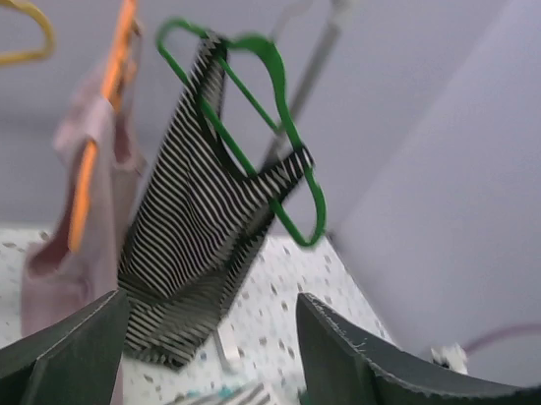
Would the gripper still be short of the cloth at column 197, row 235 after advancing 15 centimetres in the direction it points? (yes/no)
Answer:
yes
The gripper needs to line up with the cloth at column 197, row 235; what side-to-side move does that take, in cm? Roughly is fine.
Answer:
4 left
